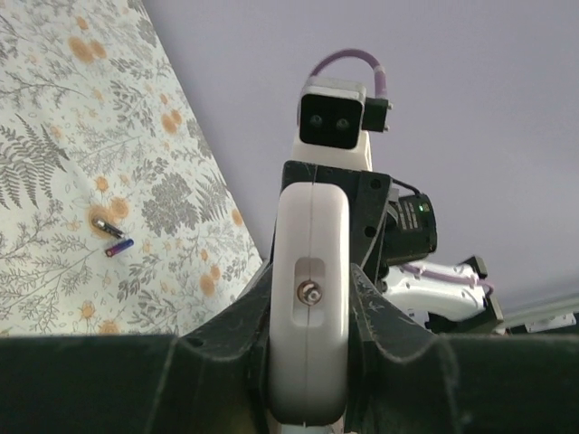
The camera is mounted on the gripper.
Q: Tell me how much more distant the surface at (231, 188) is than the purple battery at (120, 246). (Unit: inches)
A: 14.8 inches
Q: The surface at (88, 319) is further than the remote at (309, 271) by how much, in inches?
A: 14.5 inches
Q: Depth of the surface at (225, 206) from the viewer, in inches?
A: 32.8 inches
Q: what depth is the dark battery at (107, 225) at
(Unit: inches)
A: 20.4 inches
